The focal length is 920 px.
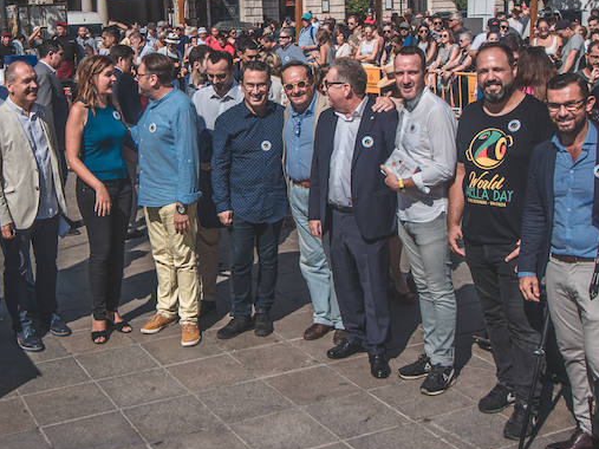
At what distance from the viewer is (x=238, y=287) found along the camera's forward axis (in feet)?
21.2

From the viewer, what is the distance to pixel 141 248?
891cm

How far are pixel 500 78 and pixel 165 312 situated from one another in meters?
3.05

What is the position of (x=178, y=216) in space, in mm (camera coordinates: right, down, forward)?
(-805, -52, 6111)

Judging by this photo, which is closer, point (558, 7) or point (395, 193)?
point (395, 193)

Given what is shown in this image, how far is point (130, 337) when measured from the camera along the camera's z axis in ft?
21.3

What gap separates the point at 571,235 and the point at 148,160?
9.93ft

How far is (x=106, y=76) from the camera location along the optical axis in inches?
240

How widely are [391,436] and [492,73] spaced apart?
6.44 ft

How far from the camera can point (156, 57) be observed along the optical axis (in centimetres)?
609

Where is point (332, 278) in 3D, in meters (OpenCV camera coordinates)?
(0.23, 0.37, 6.34)

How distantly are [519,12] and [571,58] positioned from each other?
906cm

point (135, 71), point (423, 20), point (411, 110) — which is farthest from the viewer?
point (423, 20)

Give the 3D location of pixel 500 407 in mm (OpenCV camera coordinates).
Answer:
(1109, 1007, 5127)

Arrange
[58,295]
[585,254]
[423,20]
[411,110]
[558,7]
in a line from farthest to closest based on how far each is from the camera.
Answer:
1. [558,7]
2. [423,20]
3. [58,295]
4. [411,110]
5. [585,254]

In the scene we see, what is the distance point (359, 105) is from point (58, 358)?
2.60 m

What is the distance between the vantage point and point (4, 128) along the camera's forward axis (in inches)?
233

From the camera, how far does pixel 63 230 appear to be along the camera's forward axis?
6.60 meters

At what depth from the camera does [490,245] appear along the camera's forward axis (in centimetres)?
484

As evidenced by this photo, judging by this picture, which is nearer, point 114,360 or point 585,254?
point 585,254

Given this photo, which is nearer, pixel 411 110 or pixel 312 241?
pixel 411 110

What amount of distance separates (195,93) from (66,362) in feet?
8.42

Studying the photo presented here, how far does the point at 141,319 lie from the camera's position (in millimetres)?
6886
